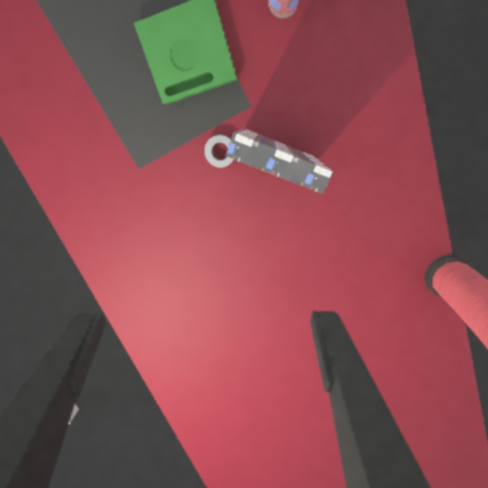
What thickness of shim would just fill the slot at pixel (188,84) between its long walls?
Roughly 0.016 m
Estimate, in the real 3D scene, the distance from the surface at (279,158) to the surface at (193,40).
Roughly 0.277 m
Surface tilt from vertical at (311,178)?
Roughly 90 degrees
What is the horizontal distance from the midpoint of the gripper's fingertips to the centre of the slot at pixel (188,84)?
Roughly 0.167 m
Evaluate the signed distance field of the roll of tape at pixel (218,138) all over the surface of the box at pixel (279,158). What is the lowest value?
Roughly 0.006 m
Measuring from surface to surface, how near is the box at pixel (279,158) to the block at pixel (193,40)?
Roughly 0.079 m
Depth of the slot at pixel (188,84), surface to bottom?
Roughly 0.019 m
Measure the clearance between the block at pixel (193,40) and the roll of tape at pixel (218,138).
Roughly 0.075 m
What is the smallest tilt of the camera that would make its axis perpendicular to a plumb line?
Roughly 70 degrees
